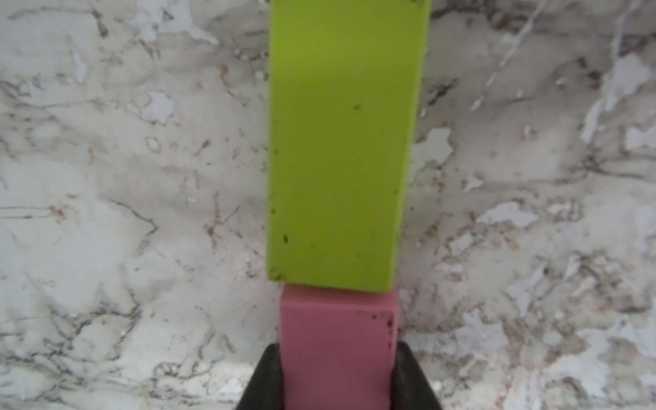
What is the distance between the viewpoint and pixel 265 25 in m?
0.073

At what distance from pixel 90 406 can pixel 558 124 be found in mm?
167

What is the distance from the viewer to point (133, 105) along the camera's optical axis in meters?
0.081

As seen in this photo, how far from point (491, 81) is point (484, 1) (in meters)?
0.016

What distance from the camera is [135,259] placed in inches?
3.81

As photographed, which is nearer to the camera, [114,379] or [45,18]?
[45,18]

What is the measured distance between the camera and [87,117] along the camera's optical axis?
3.27 inches

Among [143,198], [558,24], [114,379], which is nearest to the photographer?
[558,24]

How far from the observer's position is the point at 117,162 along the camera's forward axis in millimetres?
87

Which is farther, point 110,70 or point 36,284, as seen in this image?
point 36,284

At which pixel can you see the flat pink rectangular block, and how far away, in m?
[338, 324], 0.077 m

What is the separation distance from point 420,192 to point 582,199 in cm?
4.1

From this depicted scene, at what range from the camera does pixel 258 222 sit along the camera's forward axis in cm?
9.0

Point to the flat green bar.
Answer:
(340, 133)

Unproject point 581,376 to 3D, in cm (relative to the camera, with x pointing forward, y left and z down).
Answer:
(10.0, -7.6, 4.7)

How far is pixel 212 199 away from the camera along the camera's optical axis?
3.49 inches

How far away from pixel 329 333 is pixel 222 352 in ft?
0.153

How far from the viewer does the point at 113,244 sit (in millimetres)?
95

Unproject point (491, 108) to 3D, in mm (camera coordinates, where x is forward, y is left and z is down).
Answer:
(76, -39, -22)
